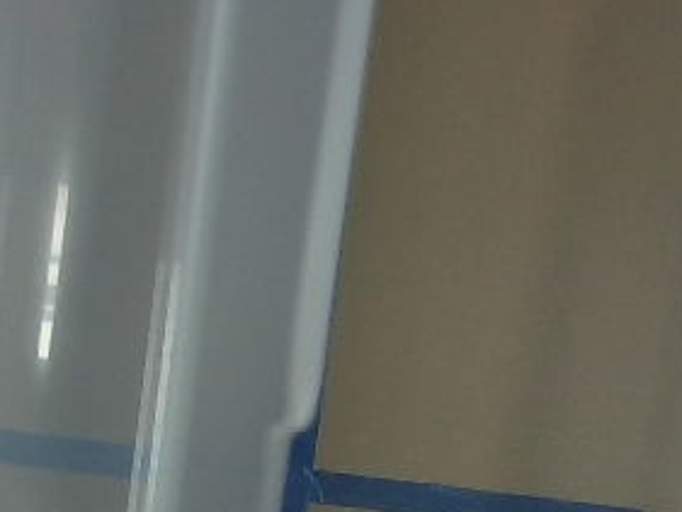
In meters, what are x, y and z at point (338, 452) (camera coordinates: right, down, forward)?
(-0.001, 0.056, 0.320)

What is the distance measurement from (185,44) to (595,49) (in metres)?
0.111

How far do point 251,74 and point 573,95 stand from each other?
0.088 metres

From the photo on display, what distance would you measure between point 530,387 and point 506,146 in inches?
2.68

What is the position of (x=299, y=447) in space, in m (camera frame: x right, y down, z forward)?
(-0.012, 0.055, 0.319)

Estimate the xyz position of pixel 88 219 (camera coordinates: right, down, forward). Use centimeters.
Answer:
(-6.9, -1.0, 31.1)

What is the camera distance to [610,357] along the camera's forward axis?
1.046 ft

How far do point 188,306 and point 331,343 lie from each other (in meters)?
0.041

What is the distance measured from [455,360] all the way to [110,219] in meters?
0.104

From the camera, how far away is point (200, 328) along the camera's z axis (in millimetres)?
315

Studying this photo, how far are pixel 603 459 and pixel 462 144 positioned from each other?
3.90 inches

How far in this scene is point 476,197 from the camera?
313 millimetres

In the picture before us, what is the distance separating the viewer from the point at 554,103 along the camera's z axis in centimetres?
31.1

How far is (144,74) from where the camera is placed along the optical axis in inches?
12.13

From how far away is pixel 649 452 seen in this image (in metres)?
0.322

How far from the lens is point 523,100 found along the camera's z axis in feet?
1.020

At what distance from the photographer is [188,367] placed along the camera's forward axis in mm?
316

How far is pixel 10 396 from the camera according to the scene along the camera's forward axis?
316mm
